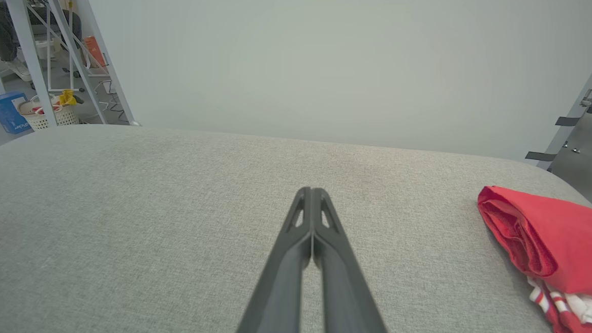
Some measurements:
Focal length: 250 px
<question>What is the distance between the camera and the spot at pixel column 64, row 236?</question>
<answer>~275 mm</answer>
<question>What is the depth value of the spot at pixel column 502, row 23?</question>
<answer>~457 mm</answer>
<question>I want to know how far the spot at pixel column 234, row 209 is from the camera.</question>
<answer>~303 mm</answer>
